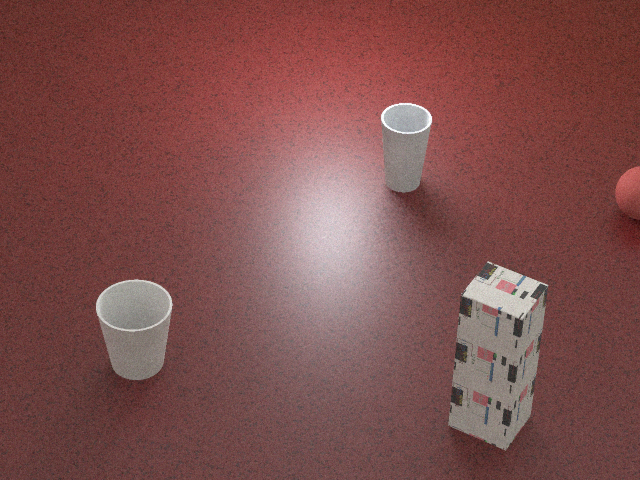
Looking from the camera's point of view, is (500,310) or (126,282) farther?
(126,282)

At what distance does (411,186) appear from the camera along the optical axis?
2502 mm

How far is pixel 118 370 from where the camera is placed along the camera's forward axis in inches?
87.33

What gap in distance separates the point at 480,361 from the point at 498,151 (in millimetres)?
571

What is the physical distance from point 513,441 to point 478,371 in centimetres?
11.9

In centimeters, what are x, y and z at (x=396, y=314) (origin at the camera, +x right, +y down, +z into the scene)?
(9.7, 9.5, 231.9)

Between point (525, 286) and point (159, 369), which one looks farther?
point (159, 369)

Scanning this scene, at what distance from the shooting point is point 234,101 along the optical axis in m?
2.658

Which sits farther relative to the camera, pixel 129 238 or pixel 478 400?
pixel 129 238

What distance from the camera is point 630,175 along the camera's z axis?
2.443 m

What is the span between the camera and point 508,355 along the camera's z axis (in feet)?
6.724

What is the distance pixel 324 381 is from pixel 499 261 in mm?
324

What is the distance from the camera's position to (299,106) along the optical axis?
265.2 centimetres

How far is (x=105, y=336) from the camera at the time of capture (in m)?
2.185

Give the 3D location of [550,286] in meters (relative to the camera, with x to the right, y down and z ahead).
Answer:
(0.299, 0.060, 2.366)

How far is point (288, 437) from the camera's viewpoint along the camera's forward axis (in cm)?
215.3

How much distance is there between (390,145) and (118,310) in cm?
46.2
